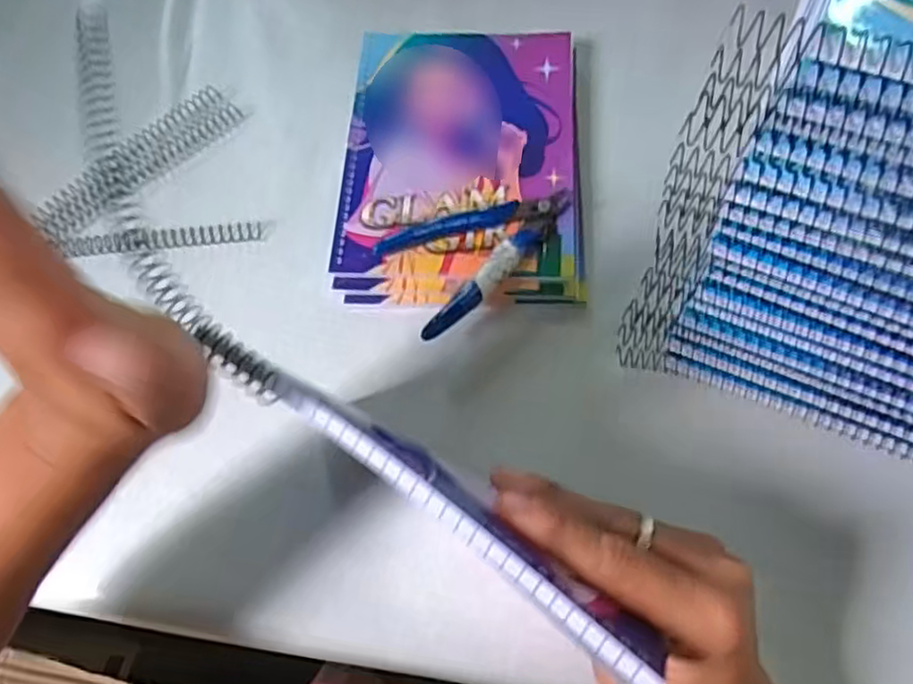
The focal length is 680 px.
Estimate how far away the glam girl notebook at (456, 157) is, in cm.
44.4
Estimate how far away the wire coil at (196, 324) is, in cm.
25.0
